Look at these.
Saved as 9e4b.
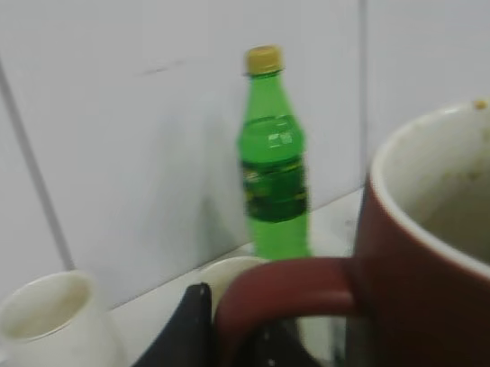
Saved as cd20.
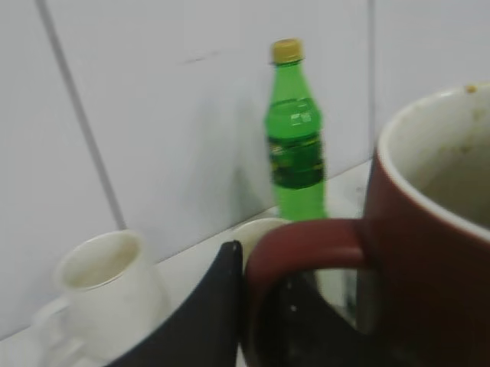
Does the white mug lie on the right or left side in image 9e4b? Left
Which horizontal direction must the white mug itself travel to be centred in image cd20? Right
